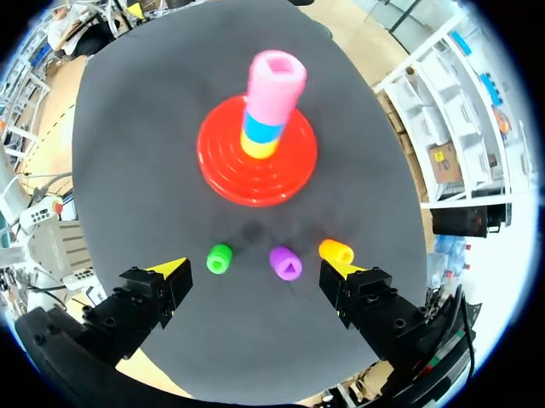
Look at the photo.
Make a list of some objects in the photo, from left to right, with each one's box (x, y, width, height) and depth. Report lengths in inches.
red round plate: [197, 95, 121, 112], 9.0 in
yellow plastic block: [241, 130, 38, 29], 8.3 in
pink plastic block: [246, 50, 61, 75], 3.8 in
purple plastic block: [269, 246, 33, 34], 7.8 in
yellow plastic block: [318, 239, 36, 25], 9.1 in
cardboard box: [376, 91, 19, 23], 43.7 in
cardboard box: [387, 112, 18, 21], 43.0 in
cardboard box: [398, 133, 17, 22], 42.7 in

